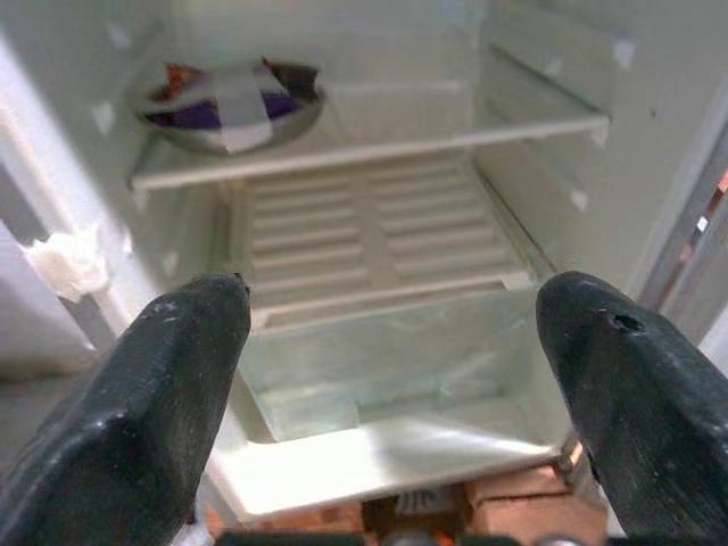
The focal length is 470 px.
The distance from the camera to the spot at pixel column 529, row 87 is 0.493 m.
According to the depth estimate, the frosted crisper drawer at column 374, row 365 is 0.551 m from the camera.
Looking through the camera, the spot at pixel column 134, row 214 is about 0.341 m away.
